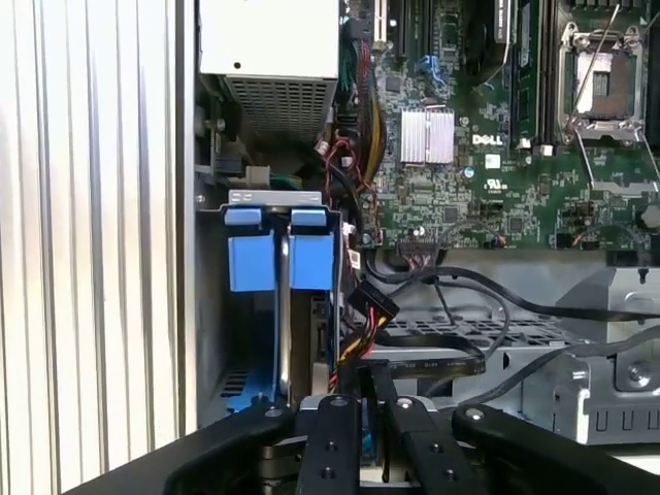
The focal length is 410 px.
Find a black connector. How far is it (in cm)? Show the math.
Position in the image: (365, 298)
Endpoints: (355, 289), (390, 319)
Size in pixels = √((390 - 355)² + (319 - 289)²) = 46 px
Real size ≈ 2.2 cm
Depth = focal length · real size / size in pixels = 410 · 2.2 / 46 = 19.6 cm
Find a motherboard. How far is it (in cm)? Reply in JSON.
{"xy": [519, 107], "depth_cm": 33.4}
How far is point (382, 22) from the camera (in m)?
0.317
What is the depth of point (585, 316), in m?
0.285
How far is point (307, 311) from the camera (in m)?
0.205
